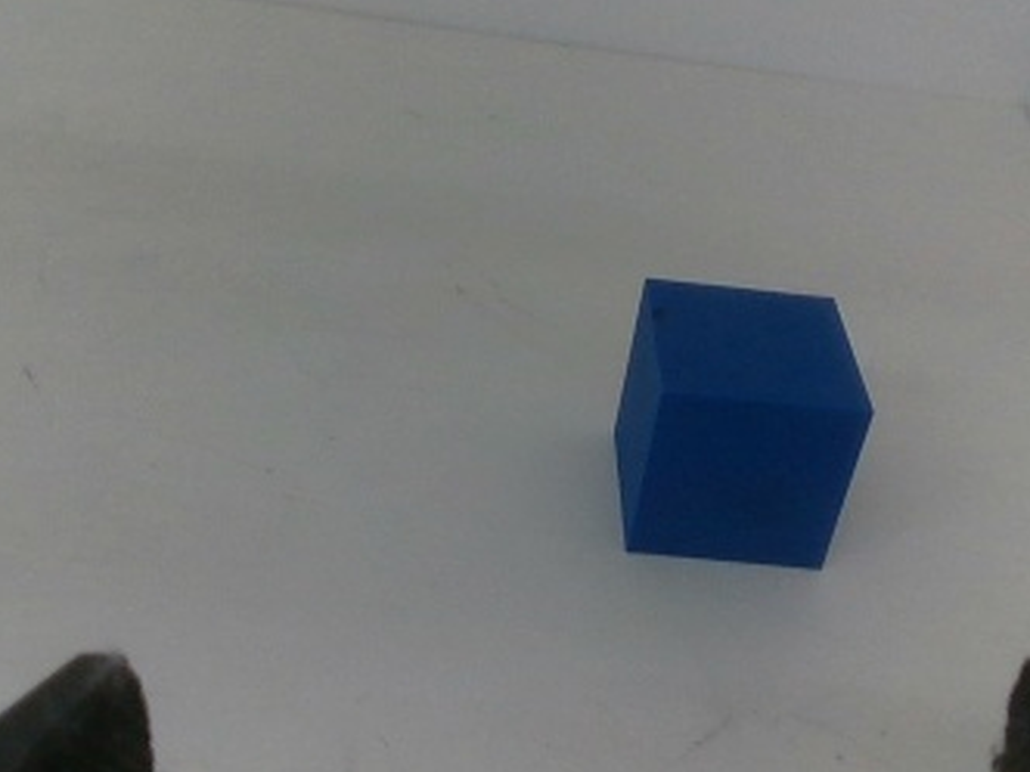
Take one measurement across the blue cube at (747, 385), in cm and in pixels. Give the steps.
True size ≈ 7.0 cm
Opposite edges: (729, 560), (758, 292)
Size in pixels = sqrt((758 - 729)^2 + (560 - 292)^2) = 270 px
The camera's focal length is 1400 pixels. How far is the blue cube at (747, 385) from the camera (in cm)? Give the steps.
Depth = focal length * true size / size in pixels = 1400 * 7.0 / 270 = 36.3 cm
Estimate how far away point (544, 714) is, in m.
0.314
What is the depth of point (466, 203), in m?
0.497
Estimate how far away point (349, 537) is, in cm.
35.3
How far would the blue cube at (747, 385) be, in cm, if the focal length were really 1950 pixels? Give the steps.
Depth = focal length * true size / size in pixels = 1950 * 7.0 / 270 = 50.6 cm
